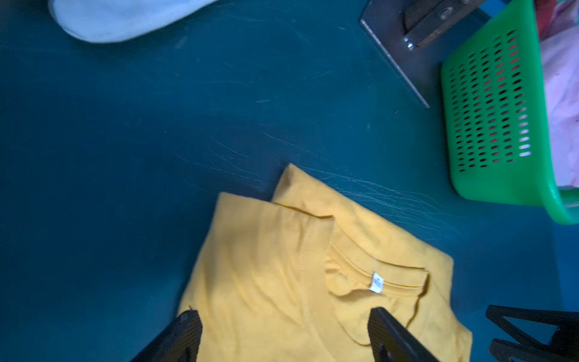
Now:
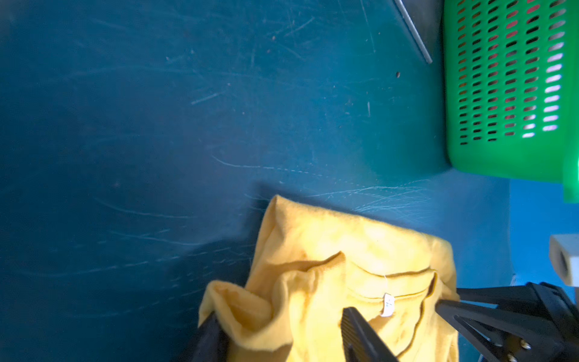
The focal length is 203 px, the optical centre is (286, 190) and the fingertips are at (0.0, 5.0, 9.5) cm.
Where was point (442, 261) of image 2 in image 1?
[439, 270]
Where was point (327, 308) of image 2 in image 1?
[316, 246]
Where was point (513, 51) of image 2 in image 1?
[489, 100]
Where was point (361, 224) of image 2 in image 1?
[352, 203]
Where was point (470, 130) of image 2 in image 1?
[466, 159]
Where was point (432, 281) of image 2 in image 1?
[426, 282]
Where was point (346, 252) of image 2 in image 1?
[337, 217]
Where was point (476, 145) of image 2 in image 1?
[471, 171]
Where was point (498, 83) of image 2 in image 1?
[483, 122]
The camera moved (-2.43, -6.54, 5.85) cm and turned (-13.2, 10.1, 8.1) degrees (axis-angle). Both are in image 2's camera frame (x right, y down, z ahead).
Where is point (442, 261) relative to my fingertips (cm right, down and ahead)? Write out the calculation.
Same point in image 1: (439, 270)
Lens distortion: small
With the camera's turn undone = (439, 270) rotated by (13.2, -10.1, -8.1) degrees = (389, 198)
Disparity in y = 198 - 261 = -63 px
Pixels from centre = 198 - 190 = 8 px
Depth = (focal length * move down - pixels from centre * move ahead) / disparity = (203 * (-6.54) - 8 * 5.85) / (-63) = (-1327.62 - 46.8) / (-63) = -1374.42 / (-63) = 21.8 cm
Right of the camera ≈ 16.8 cm
Down from the camera ≈ 7.1 cm
From the fingertips = (right, down, depth) - fingertips = (16.8, 7.1, 21.8) - (0.0, 5.0, 9.5) = (16.8, 2.1, 12.3) cm
Between the fingers? no
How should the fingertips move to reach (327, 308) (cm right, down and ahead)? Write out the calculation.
Same point in image 1: (316, 246)
Lens distortion: small
With the camera's turn undone = (316, 246) rotated by (13.2, -10.1, -8.1) degrees = (284, 195)
Disparity in y = 195 - 308 = -113 px
Pixels from centre = 195 - 190 = 5 px
Depth = (focal length * move down - pixels from centre * move ahead) / disparity = (203 * (-6.54) - 5 * 5.85) / (-113) = (-1327.62 - 29.25) / (-113) = -1356.87 / (-113) = 12.0 cm
Right of the camera ≈ 2.4 cm
Down from the camera ≈ 6.5 cm
From the fingertips = (right, down, depth) - fingertips = (2.4, 6.5, 12.0) - (0.0, 5.0, 9.5) = (2.4, 1.5, 2.5) cm
Between the fingers? no
